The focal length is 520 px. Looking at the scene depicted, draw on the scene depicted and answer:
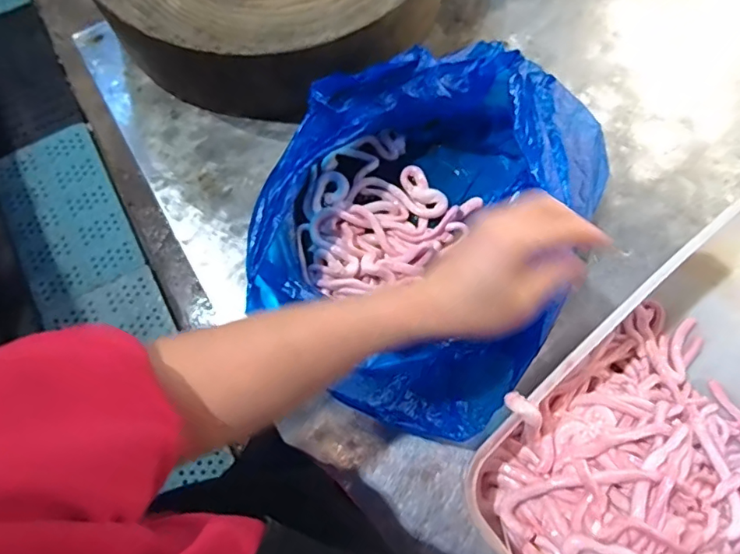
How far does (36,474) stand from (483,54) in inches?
20.21

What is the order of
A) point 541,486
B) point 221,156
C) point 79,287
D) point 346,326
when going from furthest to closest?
point 79,287, point 221,156, point 541,486, point 346,326

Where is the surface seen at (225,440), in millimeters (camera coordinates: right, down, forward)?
(-88, 100, 318)

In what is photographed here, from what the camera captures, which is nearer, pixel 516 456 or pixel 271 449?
pixel 516 456

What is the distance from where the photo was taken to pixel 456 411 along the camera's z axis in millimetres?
451

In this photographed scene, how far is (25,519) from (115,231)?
1322 millimetres

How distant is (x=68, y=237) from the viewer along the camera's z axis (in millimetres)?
1359

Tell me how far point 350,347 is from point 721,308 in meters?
0.394

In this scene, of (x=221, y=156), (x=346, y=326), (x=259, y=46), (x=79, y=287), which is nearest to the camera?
(x=346, y=326)

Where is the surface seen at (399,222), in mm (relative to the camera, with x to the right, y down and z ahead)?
(31, -57, 540)

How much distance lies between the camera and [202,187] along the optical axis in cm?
56.6

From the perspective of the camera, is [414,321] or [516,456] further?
[516,456]

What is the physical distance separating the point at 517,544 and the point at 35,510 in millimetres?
338

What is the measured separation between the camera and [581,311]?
514 millimetres

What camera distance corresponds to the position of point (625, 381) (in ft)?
1.502

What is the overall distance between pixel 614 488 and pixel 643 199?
1.003ft

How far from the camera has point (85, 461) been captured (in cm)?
21.7

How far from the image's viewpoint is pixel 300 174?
1.505 feet

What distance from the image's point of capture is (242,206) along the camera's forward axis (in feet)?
1.838

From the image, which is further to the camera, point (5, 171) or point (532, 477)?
point (5, 171)

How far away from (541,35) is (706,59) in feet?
0.605

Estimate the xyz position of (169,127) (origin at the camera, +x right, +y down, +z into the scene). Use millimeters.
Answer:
(-226, -168, 587)

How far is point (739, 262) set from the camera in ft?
1.681
